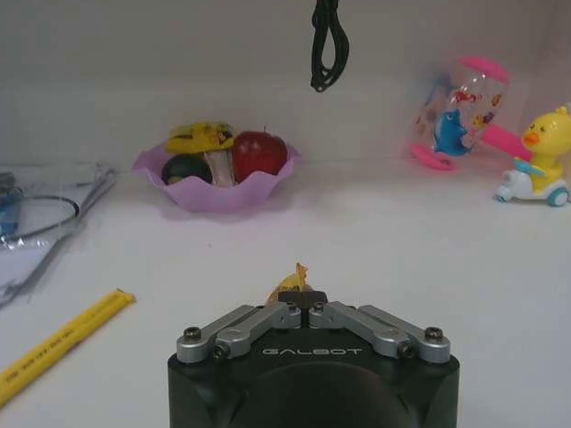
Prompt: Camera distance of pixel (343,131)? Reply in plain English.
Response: Depth: 24.2 in.

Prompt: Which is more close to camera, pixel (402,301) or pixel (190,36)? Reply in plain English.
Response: Pixel (402,301) is closer.

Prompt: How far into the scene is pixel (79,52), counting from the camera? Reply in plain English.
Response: Somewhere near 19.4 in.

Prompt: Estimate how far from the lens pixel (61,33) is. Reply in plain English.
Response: Close to 18.9 in.

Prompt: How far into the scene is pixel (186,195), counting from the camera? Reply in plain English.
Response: Somewhere near 16.3 in.

